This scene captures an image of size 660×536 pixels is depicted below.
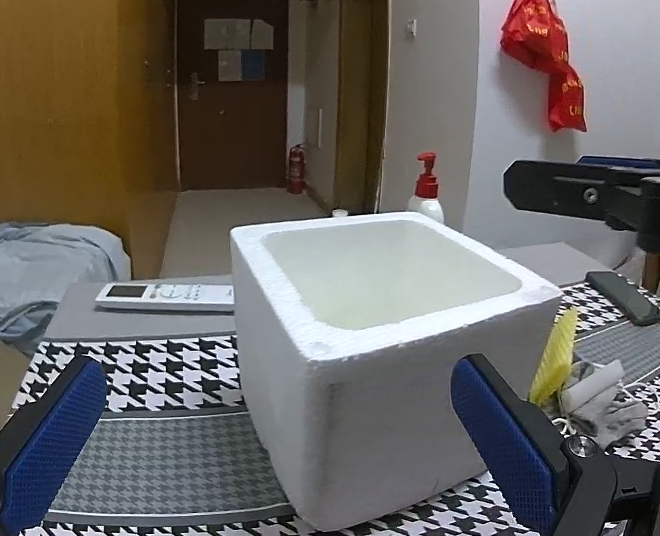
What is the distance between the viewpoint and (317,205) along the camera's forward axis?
357.9 centimetres

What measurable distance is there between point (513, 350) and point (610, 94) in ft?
6.788

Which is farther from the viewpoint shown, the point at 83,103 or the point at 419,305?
the point at 83,103

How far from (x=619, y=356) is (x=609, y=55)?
1.847 m

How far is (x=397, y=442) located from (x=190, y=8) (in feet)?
13.069

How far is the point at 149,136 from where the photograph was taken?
1.936 meters

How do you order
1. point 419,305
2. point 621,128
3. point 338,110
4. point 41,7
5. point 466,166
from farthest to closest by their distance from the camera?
point 338,110 → point 621,128 → point 466,166 → point 41,7 → point 419,305

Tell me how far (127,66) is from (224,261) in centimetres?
135.9

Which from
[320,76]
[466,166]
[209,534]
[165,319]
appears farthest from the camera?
[320,76]

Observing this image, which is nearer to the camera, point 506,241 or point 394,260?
point 394,260

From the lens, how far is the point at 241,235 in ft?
0.997

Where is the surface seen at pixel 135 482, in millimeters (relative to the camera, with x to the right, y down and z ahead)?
(-141, 167, 263)

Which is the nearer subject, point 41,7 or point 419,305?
point 419,305

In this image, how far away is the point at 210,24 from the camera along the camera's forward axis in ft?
10.559

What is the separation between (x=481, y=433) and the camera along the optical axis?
0.096 m

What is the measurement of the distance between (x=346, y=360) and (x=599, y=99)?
2.083 m

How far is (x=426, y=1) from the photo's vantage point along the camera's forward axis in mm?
1574

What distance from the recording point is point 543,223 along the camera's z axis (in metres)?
1.735

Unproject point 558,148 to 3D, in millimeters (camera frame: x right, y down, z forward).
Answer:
(1030, -500, 1602)

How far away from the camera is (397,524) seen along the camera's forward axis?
25.5cm

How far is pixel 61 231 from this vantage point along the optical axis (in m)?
1.202

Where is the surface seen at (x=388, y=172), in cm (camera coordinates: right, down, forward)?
(32.9, -51.7, 222.8)

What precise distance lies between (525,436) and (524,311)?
0.157 meters
